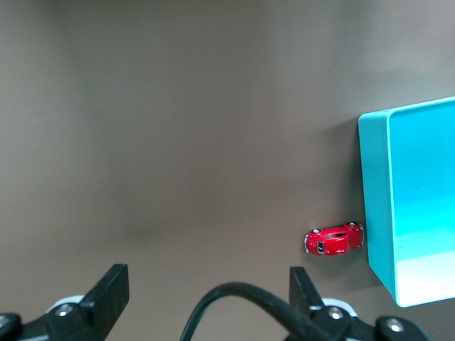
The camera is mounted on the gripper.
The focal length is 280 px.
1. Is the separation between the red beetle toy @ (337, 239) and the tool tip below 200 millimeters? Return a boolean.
False
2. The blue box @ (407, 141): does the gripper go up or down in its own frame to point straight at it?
Move up.
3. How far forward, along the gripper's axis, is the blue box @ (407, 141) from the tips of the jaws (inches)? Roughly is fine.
9 inches or so.
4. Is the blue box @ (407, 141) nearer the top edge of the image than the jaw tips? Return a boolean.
True.
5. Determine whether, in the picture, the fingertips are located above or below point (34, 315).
The fingertips appear above point (34, 315) in the picture.
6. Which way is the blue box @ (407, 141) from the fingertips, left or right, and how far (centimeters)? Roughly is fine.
About 27 centimeters right.
